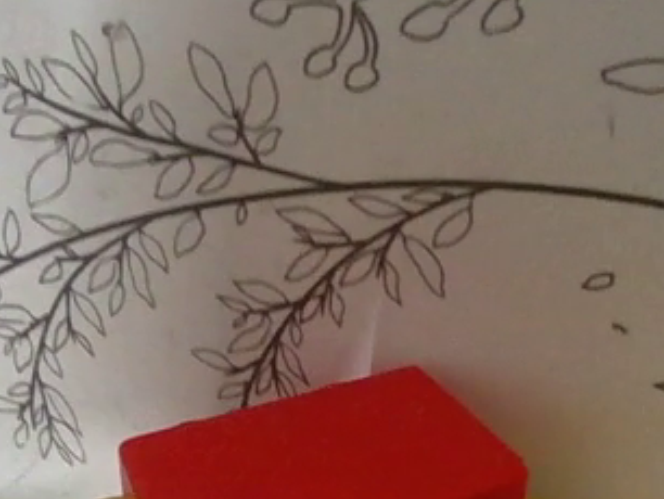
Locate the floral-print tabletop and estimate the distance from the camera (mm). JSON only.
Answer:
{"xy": [476, 29], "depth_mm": 75}

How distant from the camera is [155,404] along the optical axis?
0.103 meters

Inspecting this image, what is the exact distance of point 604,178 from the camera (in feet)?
0.251

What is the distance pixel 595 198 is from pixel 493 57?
16mm

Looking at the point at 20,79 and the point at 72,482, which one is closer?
the point at 20,79

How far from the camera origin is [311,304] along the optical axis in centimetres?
9.1

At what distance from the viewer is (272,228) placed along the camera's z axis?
89mm

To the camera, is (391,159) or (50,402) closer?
(391,159)

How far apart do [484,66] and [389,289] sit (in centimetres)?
2.5

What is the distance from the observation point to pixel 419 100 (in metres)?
0.079

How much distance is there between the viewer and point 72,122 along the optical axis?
9.1cm

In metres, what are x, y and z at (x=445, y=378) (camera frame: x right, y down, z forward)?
(0.012, 0.013, 0.089)

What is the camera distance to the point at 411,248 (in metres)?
0.085

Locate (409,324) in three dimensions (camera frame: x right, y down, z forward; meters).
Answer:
(0.008, 0.008, 0.088)

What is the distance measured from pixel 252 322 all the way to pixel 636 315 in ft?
0.130

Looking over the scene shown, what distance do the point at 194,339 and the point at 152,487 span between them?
0.024m

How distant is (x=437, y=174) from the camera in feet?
0.266
